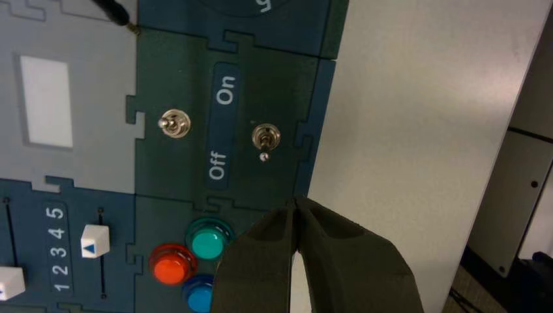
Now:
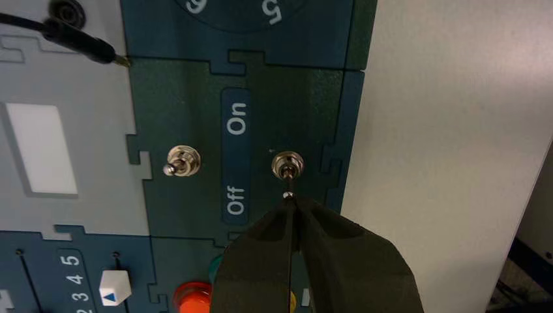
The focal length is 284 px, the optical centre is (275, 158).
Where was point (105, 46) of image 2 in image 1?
[122, 10]
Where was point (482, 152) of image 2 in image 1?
[439, 158]
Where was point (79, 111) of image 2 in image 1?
[87, 69]
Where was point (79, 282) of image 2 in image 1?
[59, 236]
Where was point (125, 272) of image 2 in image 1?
[106, 228]
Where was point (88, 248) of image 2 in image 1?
[74, 201]
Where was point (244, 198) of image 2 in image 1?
[225, 164]
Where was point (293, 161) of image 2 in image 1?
[271, 132]
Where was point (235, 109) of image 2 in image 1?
[225, 81]
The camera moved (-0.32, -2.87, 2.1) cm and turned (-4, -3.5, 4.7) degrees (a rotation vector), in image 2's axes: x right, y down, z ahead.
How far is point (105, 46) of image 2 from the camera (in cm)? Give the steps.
Match in image 1: (122, 10)
Lens distortion: small
Corrected for the turn = (122, 10) rotated by (4, 3.5, -4.7) degrees = (126, 2)
Shift in y = 2 - 46 = -44 px
Pixels from centre = 2 - 158 = -156 px
Depth = (focal length * move down - pixels from centre * move ahead) / shift = (284 * (-2.87) - (-156) * 2.1) / (-44) = (-815.08 - (-327.6)) / (-44) = -487.48 / (-44) = 11.1 cm
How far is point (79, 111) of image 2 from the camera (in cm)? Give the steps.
Match in image 1: (87, 69)
Lens distortion: small
Corrected for the turn = (87, 69) rotated by (4, 3.5, -4.7) degrees = (100, 66)
Shift in y = 66 - 111 = -45 px
Pixels from centre = 66 - 158 = -92 px
Depth = (focal length * move down - pixels from centre * move ahead) / shift = (284 * (-2.87) - (-92) * 2.1) / (-45) = (-815.08 - (-193.2)) / (-45) = -621.88 / (-45) = 13.8 cm
